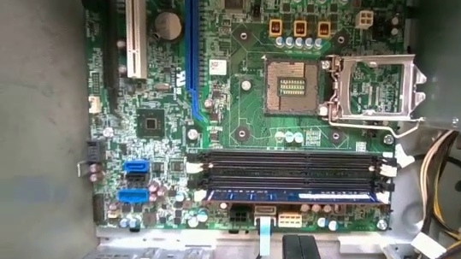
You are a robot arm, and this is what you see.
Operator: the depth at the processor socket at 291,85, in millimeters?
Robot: Looks like 265 millimeters.
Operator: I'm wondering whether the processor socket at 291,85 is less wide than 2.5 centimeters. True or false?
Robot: false
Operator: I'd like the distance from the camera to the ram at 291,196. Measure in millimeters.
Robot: It's roughly 260 millimeters from the lens.
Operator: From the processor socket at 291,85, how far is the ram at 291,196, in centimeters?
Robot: Around 9 centimeters.
